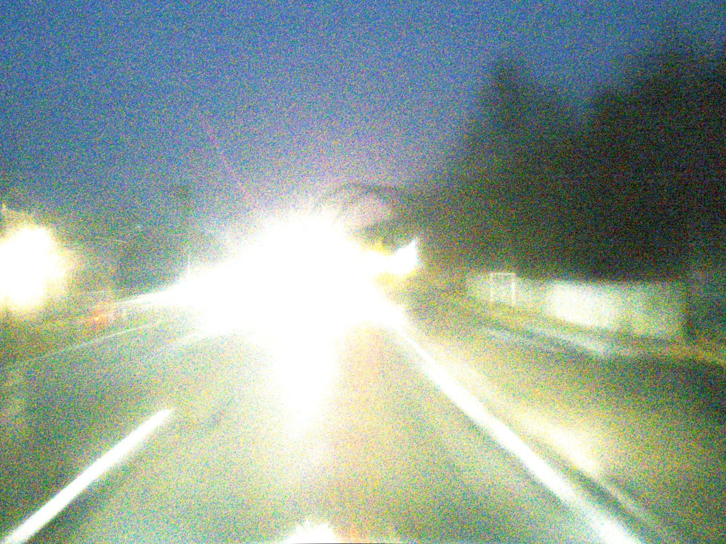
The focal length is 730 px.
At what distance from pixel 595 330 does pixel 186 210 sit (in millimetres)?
29823

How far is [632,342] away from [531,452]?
7283 millimetres

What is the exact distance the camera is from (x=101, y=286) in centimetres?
7700

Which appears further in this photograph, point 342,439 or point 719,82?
point 719,82

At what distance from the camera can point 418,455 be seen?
6.16 metres

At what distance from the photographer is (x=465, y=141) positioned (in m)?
33.9

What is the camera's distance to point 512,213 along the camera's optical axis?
37.2m

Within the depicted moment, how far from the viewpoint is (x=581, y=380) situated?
9.04 m

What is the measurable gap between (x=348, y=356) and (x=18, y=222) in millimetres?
72579

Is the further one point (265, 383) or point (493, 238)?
point (493, 238)

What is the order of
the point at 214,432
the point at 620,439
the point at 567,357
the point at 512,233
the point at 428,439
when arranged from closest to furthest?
the point at 620,439
the point at 428,439
the point at 214,432
the point at 567,357
the point at 512,233

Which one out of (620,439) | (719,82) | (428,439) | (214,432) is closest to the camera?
(620,439)

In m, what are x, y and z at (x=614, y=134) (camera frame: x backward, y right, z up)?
(-44.58, 15.18, 7.94)

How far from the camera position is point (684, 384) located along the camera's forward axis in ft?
29.2

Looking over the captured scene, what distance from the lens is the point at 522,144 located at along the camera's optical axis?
104 ft

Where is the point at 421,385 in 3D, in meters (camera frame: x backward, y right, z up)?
(-10.00, 0.79, -1.47)

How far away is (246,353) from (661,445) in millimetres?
9260

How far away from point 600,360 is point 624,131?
36827 millimetres

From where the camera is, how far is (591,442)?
618 centimetres

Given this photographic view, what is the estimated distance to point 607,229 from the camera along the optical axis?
47.9m

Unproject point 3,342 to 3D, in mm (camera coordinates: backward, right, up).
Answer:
(-16329, -8093, -1501)

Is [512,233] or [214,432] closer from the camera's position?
[214,432]

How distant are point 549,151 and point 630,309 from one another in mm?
19997
